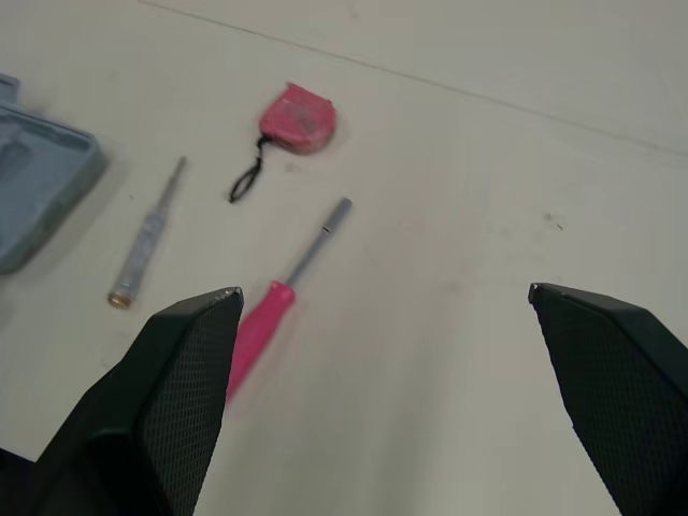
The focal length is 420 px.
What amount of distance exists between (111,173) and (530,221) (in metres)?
0.331

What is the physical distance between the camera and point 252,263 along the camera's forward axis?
29.7cm

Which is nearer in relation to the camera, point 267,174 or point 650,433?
point 650,433

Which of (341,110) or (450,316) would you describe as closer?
(450,316)

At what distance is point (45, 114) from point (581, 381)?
417 millimetres

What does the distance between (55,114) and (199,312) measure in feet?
1.196

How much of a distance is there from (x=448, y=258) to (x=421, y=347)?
7.4cm

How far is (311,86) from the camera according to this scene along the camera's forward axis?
0.393 meters

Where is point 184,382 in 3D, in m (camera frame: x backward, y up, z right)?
(-0.068, -0.020, -0.026)

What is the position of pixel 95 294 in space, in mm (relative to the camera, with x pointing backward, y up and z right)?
(-275, -23, -163)

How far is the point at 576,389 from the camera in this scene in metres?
0.083

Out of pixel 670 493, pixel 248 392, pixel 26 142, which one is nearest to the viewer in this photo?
pixel 670 493

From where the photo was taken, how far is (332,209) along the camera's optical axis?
0.326m

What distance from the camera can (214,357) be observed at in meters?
0.082

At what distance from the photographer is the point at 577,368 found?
0.272 ft

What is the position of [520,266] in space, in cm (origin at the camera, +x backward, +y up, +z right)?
(-31.4, -0.5, 13.2)

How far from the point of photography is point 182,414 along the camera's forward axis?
0.219 ft

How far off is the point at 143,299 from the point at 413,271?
18.5cm

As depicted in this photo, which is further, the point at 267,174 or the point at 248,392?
the point at 267,174

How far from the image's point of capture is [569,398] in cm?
8.7

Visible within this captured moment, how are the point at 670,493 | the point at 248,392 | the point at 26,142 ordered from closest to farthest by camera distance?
1. the point at 670,493
2. the point at 248,392
3. the point at 26,142

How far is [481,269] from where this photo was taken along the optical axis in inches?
12.22

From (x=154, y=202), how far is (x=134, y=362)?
11.01 inches
